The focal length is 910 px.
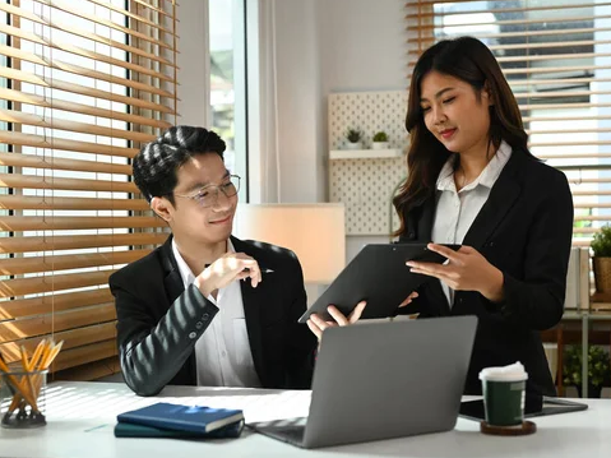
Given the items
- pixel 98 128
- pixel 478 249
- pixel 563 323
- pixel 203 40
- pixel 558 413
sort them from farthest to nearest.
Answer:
pixel 563 323 → pixel 203 40 → pixel 98 128 → pixel 478 249 → pixel 558 413

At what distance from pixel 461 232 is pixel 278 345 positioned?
0.51 meters

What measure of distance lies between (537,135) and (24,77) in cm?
281

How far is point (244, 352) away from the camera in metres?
2.14

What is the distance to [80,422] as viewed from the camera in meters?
1.67

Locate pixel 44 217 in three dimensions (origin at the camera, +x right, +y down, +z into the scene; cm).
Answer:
(-65, -3, 223)

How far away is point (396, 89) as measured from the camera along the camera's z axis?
14.4 ft

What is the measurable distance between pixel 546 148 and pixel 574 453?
309 centimetres

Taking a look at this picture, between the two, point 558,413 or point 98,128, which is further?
point 98,128

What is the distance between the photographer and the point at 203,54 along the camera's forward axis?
319cm

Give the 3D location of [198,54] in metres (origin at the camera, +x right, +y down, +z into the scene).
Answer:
(-0.37, -0.61, 3.14)

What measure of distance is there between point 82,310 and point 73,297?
0.07 m

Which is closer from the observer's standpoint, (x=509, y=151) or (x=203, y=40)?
(x=509, y=151)

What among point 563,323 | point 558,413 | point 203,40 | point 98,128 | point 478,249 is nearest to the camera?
point 558,413

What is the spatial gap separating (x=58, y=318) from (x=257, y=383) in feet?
1.82

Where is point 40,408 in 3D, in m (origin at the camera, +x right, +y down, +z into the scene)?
(-0.51, 0.34, 1.71)

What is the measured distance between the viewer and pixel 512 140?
214 centimetres

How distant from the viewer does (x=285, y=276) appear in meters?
2.23

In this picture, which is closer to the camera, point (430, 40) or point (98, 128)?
point (98, 128)

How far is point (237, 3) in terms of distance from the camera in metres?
4.05

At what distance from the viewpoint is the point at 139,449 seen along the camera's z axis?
144 centimetres

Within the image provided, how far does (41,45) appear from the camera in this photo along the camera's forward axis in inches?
89.5

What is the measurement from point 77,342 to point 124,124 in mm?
804
